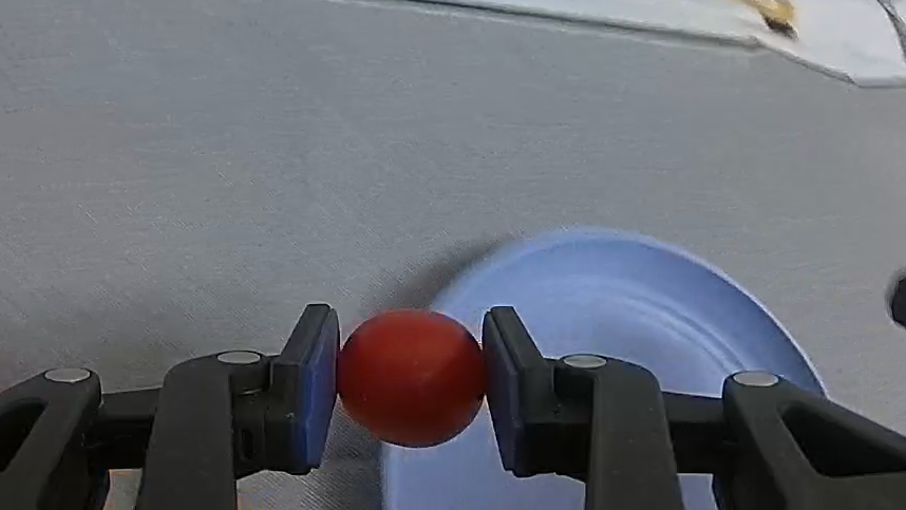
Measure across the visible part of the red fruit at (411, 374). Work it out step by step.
Actual span ≈ 2.6 cm
Opposite edges: (411, 309), (411, 446)
Span in the image = 446 − 309 = 137 px
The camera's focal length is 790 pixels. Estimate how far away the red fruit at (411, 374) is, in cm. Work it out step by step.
Distance = focal length × actual span ÷ span in the image = 790 × 2.6 ÷ 137 = 15.0 cm
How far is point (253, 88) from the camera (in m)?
0.308
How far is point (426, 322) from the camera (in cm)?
14.5
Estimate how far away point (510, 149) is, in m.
0.339
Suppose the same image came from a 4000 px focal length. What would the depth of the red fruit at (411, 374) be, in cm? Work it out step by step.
Distance = focal length × actual span ÷ span in the image = 4000 × 2.6 ÷ 137 = 75.9 cm
